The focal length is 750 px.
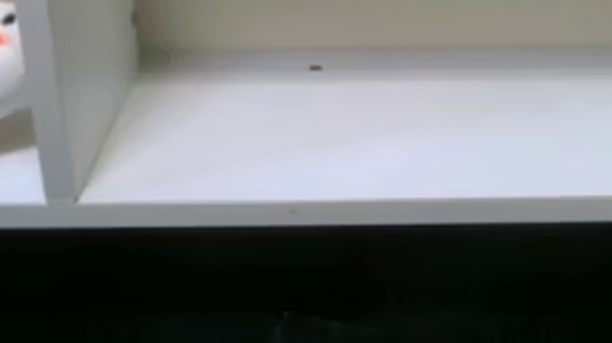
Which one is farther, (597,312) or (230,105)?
(230,105)

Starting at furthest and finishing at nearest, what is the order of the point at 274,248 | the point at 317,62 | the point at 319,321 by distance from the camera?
the point at 317,62 → the point at 274,248 → the point at 319,321

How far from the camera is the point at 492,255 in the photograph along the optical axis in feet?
1.304

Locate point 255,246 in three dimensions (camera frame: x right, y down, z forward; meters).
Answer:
(-0.027, 0.040, 0.399)

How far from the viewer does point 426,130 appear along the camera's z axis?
389mm

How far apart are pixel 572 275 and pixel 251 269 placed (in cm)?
17.2

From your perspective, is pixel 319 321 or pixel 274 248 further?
pixel 274 248

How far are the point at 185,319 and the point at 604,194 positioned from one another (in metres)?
0.205

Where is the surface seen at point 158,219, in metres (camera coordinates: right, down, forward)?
(-0.066, 0.021, 0.330)

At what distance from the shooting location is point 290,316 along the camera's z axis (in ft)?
1.222

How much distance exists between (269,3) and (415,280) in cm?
19.2

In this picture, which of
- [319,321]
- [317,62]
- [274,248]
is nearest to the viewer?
[319,321]

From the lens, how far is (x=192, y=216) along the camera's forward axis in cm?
33.0

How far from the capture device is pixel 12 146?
0.360m

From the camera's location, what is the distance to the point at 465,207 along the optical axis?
1.101ft

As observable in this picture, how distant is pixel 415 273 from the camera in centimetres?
40.5

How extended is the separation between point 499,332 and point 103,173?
20.3 centimetres

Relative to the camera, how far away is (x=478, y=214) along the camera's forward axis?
1.105 feet

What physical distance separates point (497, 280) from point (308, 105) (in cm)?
13.8

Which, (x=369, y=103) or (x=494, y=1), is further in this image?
(x=494, y=1)

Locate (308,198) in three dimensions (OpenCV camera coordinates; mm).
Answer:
(1, 12, 330)

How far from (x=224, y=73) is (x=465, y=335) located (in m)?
0.207

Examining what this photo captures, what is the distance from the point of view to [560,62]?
1.533 feet
